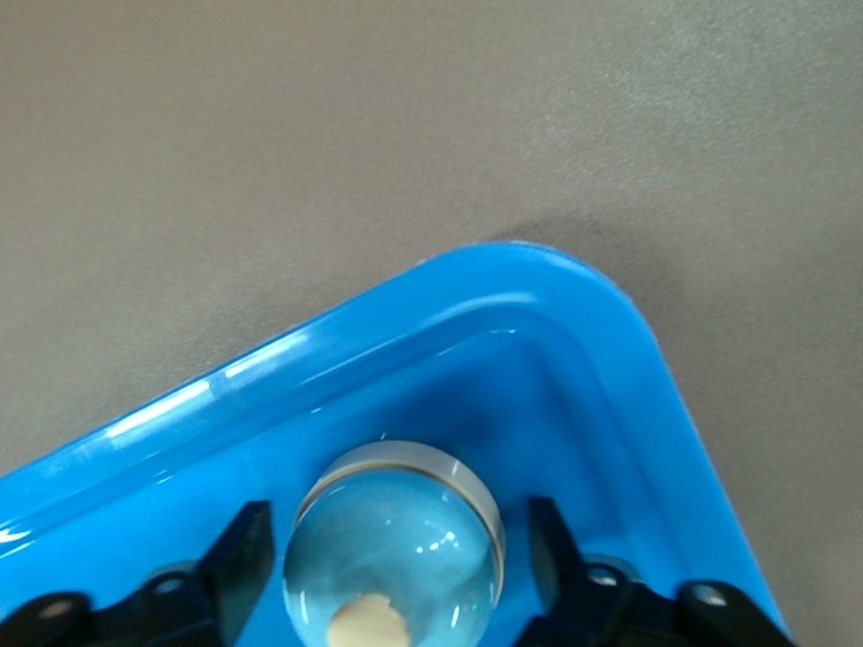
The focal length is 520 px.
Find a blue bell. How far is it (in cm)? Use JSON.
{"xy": [394, 547], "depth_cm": 12.3}
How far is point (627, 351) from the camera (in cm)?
11.4
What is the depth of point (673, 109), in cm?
13.4
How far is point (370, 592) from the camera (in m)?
0.122
